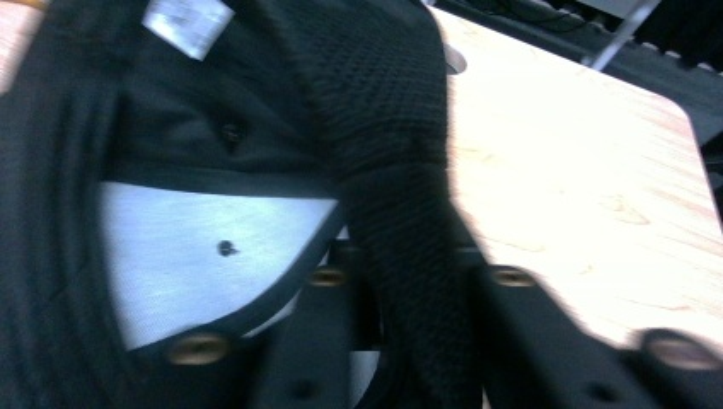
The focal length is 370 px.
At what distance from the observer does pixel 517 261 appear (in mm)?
232

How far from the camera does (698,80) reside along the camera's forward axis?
170.0 centimetres

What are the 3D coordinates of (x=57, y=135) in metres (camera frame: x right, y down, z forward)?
(-0.165, -0.037, 0.200)

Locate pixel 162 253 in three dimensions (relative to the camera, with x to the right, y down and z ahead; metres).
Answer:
(-0.101, 0.025, 0.188)

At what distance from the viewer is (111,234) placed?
0.188 metres

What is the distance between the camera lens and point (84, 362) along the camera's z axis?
151 mm

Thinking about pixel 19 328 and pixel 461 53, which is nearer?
pixel 19 328

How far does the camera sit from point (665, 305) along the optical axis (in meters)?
0.235

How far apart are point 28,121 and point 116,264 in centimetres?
9.7

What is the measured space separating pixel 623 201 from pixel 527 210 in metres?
0.087

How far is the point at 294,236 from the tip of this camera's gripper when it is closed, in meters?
0.104

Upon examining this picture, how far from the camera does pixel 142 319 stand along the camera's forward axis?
0.556 ft

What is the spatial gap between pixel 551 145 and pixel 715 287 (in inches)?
5.68

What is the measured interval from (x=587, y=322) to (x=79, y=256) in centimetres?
27.6

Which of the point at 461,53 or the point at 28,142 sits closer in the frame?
the point at 28,142

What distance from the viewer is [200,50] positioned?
22.1cm

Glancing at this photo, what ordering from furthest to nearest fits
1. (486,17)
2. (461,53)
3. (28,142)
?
1. (486,17)
2. (461,53)
3. (28,142)

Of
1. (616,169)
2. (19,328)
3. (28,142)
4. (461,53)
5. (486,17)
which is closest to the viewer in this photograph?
(19,328)

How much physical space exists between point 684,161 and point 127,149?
1.426 ft

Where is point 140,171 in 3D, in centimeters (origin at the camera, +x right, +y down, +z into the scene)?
(-12.4, -1.8, 20.7)

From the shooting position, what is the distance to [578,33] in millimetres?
1724

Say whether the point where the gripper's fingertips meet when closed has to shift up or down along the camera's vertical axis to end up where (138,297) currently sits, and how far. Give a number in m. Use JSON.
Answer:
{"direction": "down", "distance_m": 0.038}

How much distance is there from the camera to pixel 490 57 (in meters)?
0.359

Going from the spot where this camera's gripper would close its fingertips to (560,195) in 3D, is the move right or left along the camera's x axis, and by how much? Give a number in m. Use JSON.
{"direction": "right", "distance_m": 0.138}

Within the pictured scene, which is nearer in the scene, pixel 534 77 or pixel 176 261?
pixel 176 261

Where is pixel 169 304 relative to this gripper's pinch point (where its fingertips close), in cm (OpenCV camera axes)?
(-10.0, 4.1, 6.3)

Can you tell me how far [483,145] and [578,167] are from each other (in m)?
0.081
